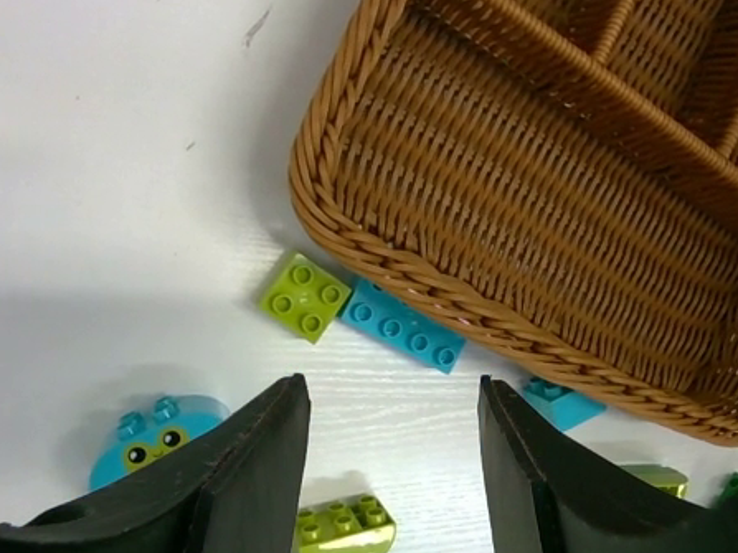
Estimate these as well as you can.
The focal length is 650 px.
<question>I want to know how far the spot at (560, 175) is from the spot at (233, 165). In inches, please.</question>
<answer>Somewhere around 6.6 inches.</answer>
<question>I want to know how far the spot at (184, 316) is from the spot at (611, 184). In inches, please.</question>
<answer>Somewhere around 9.2 inches.</answer>
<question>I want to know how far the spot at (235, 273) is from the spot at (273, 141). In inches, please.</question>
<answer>Somewhere around 2.5 inches.</answer>
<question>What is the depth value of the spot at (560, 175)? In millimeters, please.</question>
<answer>Roughly 341 millimeters.</answer>
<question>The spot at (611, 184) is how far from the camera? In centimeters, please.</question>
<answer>Somewhere near 35.0 centimeters.</answer>
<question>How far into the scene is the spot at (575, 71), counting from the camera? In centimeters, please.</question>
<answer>28.8 centimeters, roughly.</answer>
